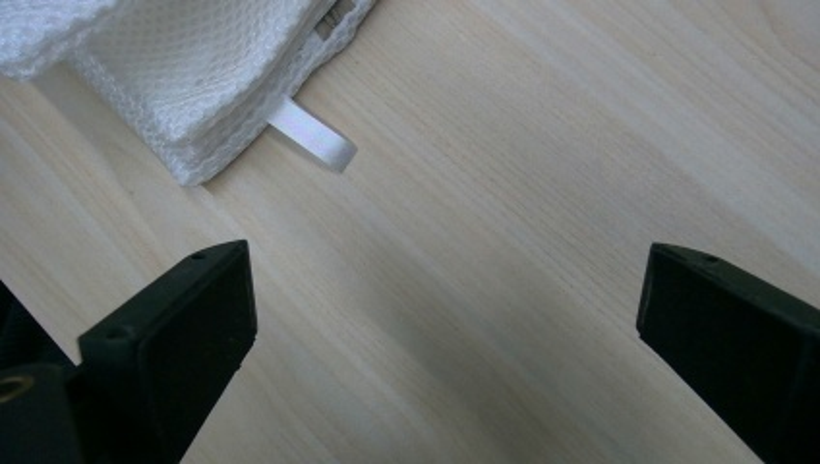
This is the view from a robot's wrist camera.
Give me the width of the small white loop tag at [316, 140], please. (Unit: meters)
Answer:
roughly 0.010 m
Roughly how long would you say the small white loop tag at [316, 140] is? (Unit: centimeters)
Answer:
Roughly 3.0 cm at its longest.
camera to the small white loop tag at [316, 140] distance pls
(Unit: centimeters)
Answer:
I'd estimate 14.2 cm.
